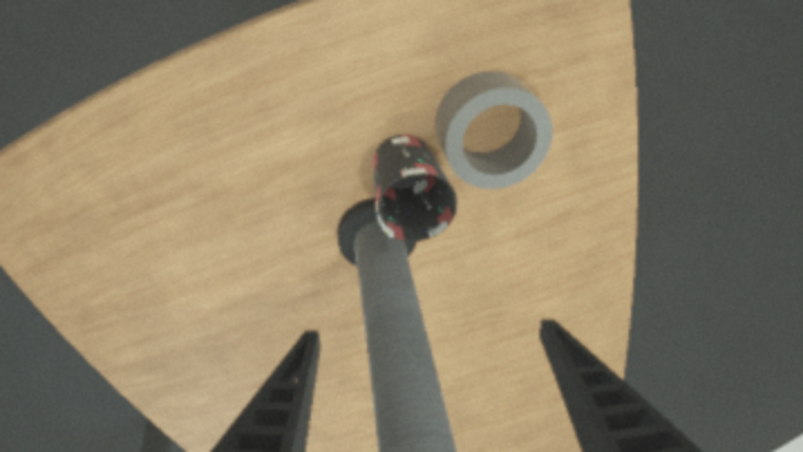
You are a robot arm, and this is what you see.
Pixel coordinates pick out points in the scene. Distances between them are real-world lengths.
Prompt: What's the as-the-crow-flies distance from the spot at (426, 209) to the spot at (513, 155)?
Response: 10.7 centimeters

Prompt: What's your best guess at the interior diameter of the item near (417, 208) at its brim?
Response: 7.2 centimeters

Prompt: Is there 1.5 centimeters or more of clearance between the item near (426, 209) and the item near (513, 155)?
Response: no

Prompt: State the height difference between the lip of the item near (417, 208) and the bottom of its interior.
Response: 8.4 centimeters

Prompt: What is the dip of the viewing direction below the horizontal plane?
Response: 53 deg

